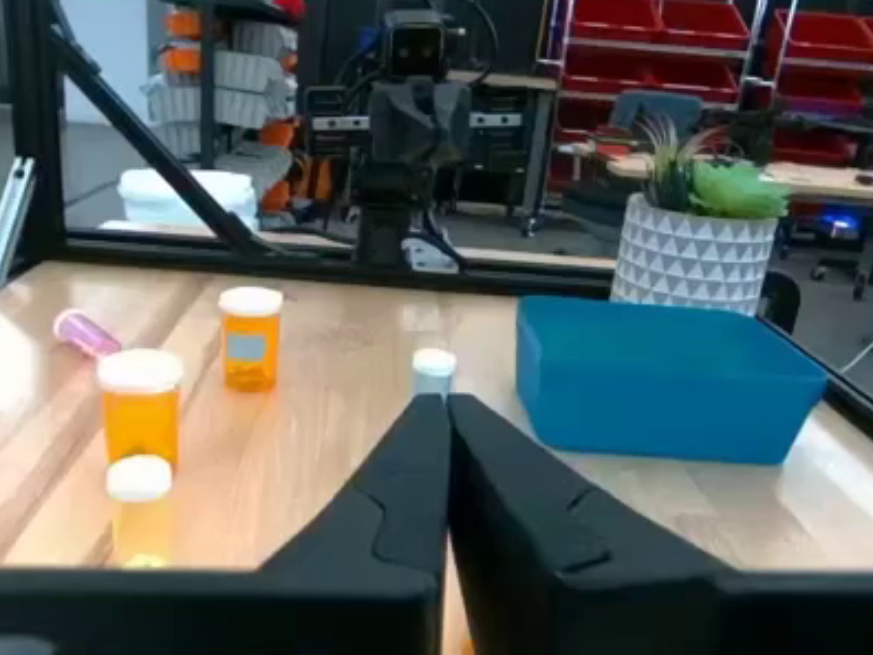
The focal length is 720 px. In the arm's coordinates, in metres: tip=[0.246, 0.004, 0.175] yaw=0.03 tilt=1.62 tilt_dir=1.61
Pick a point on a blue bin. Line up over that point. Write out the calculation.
Blue bin: pixel (673, 382)
Spot straight below the gripper: below the image
Gap right in the image ≈ 0.184 m
Gap up in the image ≈ 0.308 m
Image right, in the arm's axes = (cos(yaw), sin(yaw)) = (cos(0.03), sin(0.03)) = (1.000, 0.030)
Image up, in the arm's axes = (-sin(yaw), cos(yaw)) = (-0.030, 1.000)
Move = gap right × image right + gap up × image up = 0.184 × (1.000, 0.030) + 0.308 × (-0.030, 1.000) = (0.175, 0.314) m
Target = tip + move = (0.246, 0.004) + (0.175, 0.314) = (0.421, 0.318) m
Distance to move = √(0.175² + 0.314²) = 0.359 m
Lined up already (within 0.02 m)? 0.359 ≥ 0.02, so no
